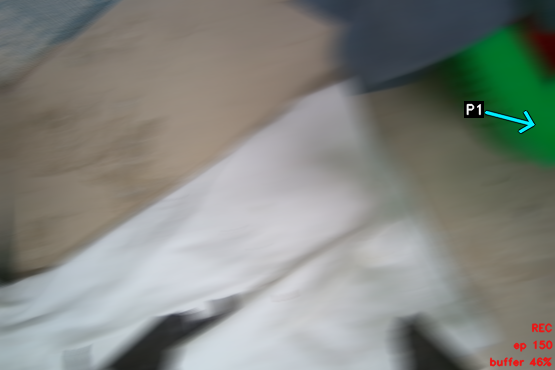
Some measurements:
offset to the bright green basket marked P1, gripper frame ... 9.3 centimetres right, 7.4 centimetres up, 2.7 centimetres forward
